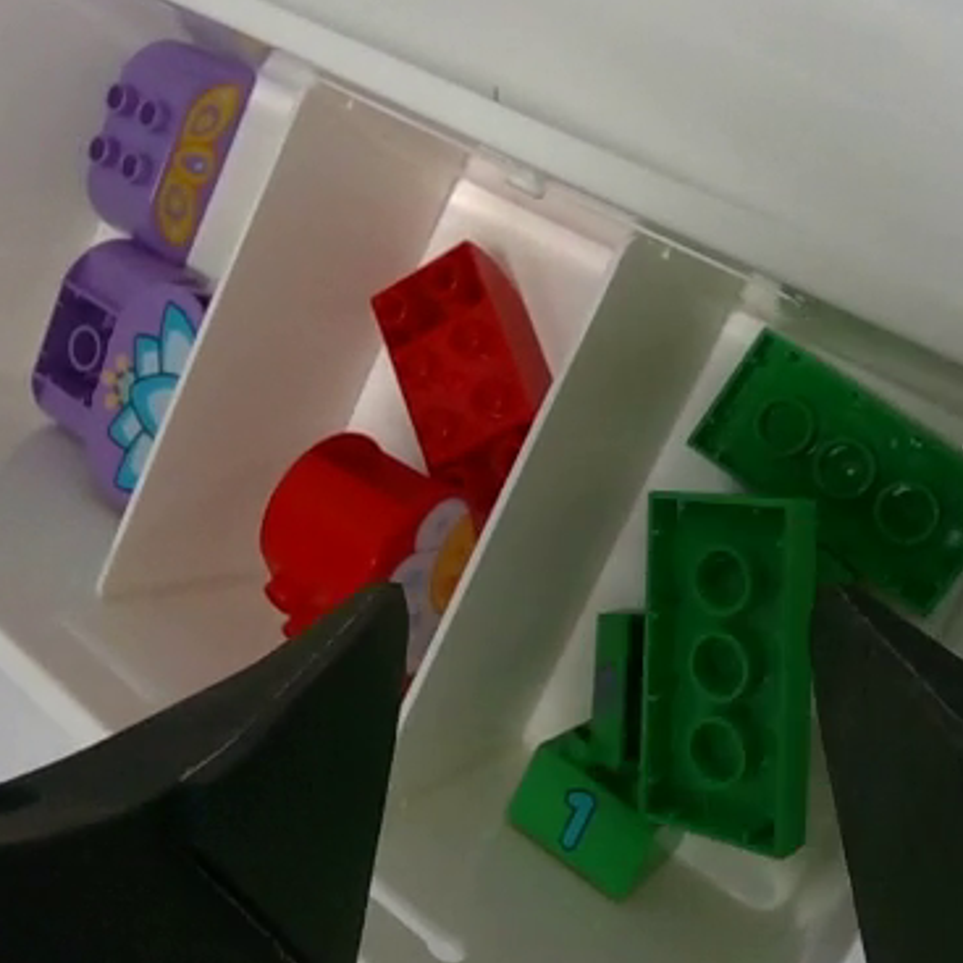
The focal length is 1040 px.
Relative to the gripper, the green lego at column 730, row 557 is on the right.
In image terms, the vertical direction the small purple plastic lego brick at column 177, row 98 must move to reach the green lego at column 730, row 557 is down.
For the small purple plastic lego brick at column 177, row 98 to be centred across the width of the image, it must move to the right.
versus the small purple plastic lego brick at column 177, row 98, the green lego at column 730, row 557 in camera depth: closer
